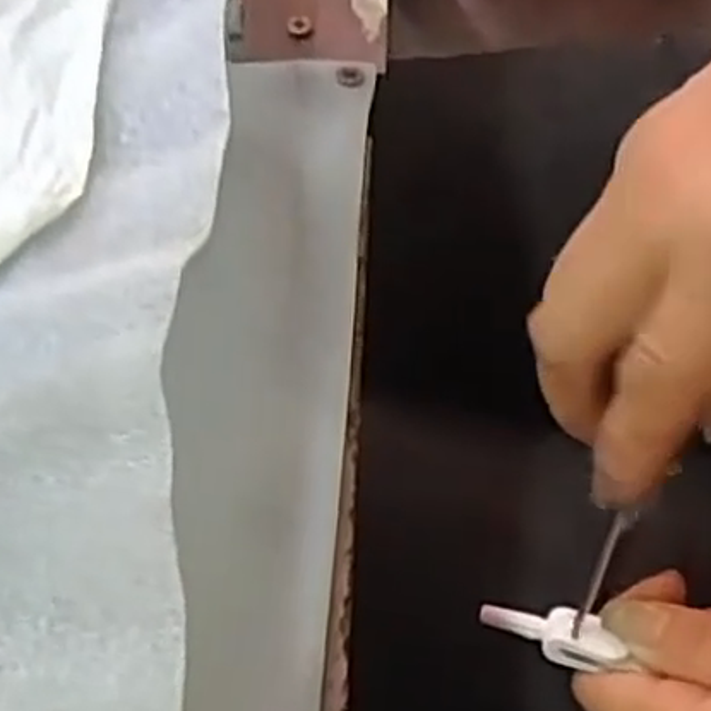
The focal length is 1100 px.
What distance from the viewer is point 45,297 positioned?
0.736 ft

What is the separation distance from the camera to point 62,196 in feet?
0.796

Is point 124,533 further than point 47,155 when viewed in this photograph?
No

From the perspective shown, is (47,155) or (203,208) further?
(47,155)

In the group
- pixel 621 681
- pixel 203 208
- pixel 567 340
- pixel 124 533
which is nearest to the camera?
pixel 124 533

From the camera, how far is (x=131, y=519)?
19.5 cm

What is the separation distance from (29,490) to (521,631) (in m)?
0.160

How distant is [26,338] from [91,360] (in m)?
0.022

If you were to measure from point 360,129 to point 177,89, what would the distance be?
2.09 inches

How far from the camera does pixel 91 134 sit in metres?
0.258

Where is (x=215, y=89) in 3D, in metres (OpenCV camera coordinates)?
(-0.030, -0.057, 0.241)

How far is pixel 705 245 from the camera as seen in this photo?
8.91 inches

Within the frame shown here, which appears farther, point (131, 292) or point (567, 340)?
point (567, 340)

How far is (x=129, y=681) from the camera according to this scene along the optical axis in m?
0.189

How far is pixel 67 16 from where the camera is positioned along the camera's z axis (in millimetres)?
291

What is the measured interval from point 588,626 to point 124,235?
0.173m

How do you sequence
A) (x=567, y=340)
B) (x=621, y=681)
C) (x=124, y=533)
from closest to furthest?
(x=124, y=533)
(x=567, y=340)
(x=621, y=681)

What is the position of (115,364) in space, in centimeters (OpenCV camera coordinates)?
(-4.4, 0.2, 20.1)

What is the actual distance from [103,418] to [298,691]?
6.7cm

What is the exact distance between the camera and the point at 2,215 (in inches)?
9.56

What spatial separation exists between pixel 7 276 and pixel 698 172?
146mm

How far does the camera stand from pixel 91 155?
25.4 centimetres

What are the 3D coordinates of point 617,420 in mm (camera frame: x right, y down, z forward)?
(62, 15, 259)
